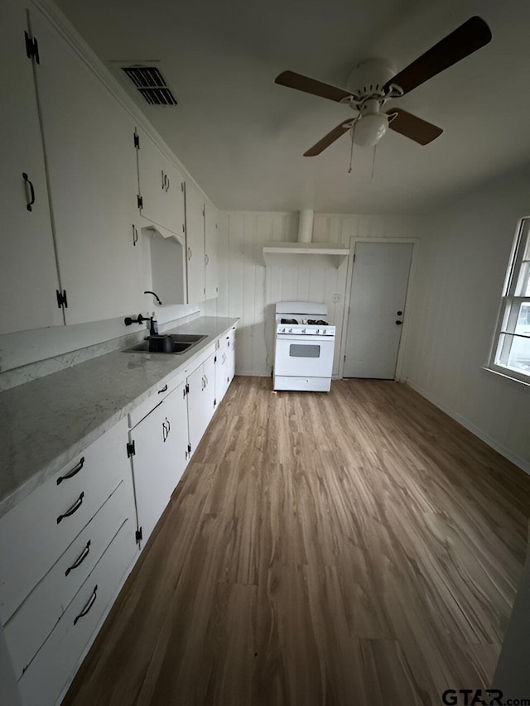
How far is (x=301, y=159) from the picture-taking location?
2.20 meters

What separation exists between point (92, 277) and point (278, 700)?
71.7 inches

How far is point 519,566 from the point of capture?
139cm

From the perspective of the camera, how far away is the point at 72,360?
59.7 inches

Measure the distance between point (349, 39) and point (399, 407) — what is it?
319 centimetres

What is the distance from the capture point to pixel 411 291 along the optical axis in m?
3.93

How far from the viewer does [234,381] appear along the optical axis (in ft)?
13.0

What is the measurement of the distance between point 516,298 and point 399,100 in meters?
1.93

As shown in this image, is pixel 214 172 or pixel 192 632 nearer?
pixel 192 632

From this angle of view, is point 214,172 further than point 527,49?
Yes

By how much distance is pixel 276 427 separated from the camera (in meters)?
2.72

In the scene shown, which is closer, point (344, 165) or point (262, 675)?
point (262, 675)

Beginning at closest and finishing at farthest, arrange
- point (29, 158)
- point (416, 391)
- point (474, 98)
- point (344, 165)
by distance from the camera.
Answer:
point (29, 158) → point (474, 98) → point (344, 165) → point (416, 391)

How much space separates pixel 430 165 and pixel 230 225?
7.94 ft

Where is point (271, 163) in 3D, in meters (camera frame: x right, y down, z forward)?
(0.05, -1.61, 2.29)

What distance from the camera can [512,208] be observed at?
2393 millimetres

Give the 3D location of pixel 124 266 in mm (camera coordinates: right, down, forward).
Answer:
(-805, -499, 1548)

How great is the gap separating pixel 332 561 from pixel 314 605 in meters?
0.24

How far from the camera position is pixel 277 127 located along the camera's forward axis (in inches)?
69.5

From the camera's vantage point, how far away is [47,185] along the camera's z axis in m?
1.02

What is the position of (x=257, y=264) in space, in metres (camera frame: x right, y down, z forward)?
(-0.11, -1.28, 3.89)

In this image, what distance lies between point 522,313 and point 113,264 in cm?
319

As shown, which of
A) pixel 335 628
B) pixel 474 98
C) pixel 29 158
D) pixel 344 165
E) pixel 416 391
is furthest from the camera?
pixel 416 391
